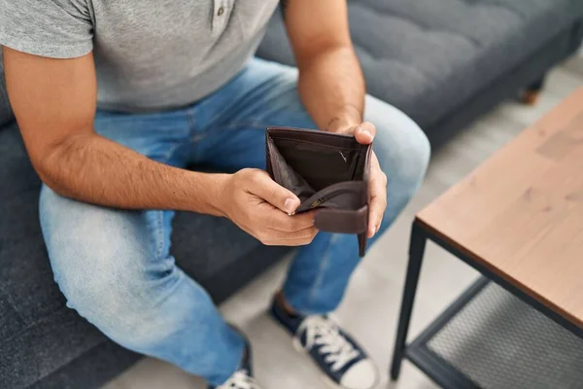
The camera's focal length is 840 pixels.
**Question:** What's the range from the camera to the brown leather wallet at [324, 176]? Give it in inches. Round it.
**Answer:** about 35 inches

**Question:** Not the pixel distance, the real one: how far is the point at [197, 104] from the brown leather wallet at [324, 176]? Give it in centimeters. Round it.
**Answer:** about 33 centimeters

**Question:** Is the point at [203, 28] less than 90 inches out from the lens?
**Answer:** yes

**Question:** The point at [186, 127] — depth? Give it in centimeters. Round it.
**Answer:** about 116 centimeters

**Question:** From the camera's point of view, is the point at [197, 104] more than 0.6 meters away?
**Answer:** yes

